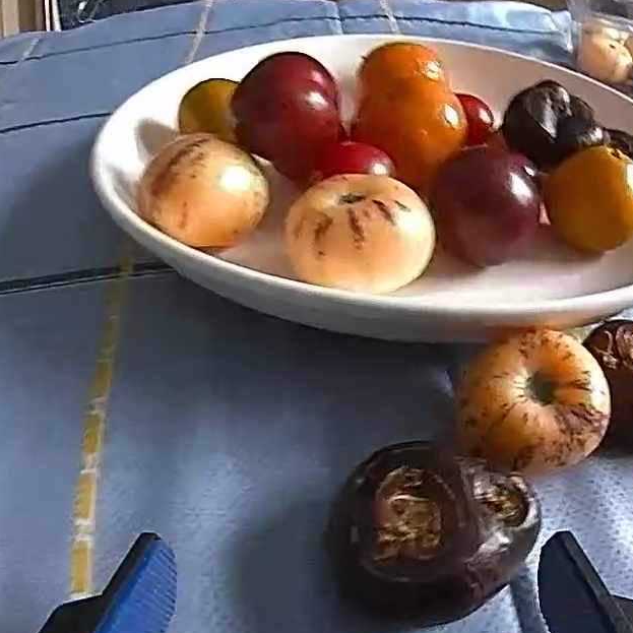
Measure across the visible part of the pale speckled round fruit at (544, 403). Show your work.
Actual size ~ 4.0 cm
Edge pixels: (453, 403), (610, 403)
Apparent size = 610 - 453 = 157 px
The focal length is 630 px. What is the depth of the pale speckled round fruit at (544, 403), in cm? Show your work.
Depth = focal length * actual size / apparent size = 630 * 4.0 / 157 = 16.1 cm
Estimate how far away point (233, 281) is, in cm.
16.2
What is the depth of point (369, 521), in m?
0.132
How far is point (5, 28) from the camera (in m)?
0.936
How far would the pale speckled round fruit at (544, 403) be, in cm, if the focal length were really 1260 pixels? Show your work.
Depth = focal length * actual size / apparent size = 1260 * 4.0 / 157 = 32.1 cm
